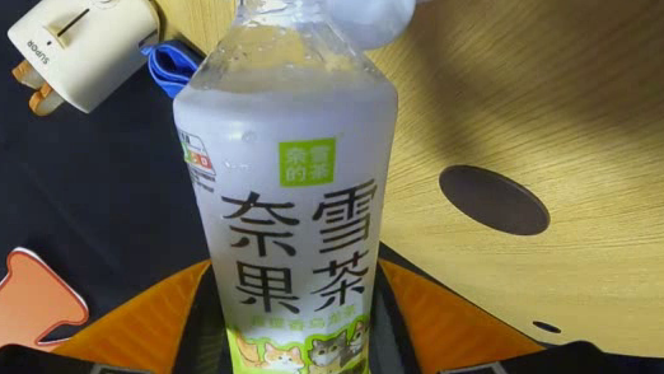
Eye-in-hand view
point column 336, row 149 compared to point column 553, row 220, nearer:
point column 336, row 149
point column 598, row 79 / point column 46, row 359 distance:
0.235 metres
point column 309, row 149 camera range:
0.089 metres
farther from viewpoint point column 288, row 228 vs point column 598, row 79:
point column 598, row 79
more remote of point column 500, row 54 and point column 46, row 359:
point column 500, row 54
